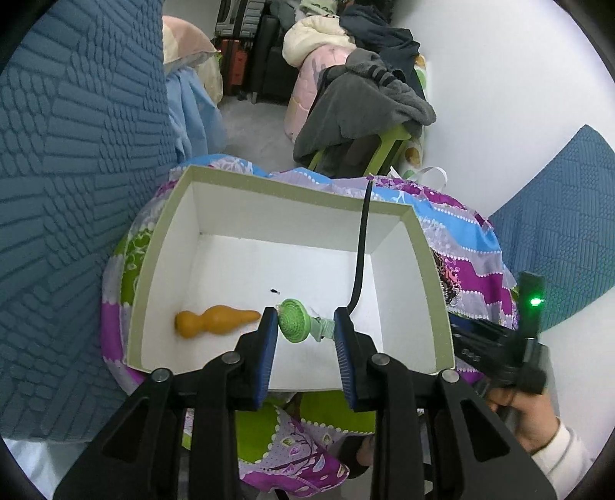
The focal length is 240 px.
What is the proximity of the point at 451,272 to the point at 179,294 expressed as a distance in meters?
0.426

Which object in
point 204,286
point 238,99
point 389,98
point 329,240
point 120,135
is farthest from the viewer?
point 238,99

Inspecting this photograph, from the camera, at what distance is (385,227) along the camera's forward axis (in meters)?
0.267

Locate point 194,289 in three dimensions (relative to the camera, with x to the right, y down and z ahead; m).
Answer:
(-0.122, 0.040, 0.239)

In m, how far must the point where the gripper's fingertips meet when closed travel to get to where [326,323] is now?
0.014

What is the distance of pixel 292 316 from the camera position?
12.3 centimetres

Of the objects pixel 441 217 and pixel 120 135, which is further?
pixel 441 217

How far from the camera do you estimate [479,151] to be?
0.567 meters

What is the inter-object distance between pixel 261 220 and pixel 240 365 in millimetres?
200

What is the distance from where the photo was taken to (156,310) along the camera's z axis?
0.498 feet

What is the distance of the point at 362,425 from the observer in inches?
8.05

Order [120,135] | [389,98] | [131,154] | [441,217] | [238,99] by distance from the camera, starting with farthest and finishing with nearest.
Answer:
[238,99], [389,98], [441,217], [131,154], [120,135]

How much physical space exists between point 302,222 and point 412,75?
0.959m

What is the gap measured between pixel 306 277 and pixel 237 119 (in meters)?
1.235

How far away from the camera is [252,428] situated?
134 mm

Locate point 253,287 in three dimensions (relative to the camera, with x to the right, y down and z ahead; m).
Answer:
(-0.058, 0.039, 0.261)

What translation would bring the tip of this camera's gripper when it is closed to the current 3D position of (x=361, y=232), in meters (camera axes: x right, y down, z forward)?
(0.056, -0.056, 0.098)

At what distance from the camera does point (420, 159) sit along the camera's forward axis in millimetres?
824

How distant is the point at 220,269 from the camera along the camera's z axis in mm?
261

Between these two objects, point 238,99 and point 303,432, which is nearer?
point 303,432

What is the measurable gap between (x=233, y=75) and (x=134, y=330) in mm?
1579

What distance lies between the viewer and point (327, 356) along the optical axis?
23.9 centimetres

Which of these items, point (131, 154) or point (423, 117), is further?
point (423, 117)

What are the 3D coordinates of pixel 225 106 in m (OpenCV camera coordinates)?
(-0.488, -0.901, 1.189)

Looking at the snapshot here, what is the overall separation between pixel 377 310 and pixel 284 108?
1479mm

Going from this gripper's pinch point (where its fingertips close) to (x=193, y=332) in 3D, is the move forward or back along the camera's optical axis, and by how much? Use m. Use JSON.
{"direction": "forward", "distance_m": 0.068}

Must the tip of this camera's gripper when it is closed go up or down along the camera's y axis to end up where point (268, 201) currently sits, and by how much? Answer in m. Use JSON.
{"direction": "up", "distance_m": 0.086}
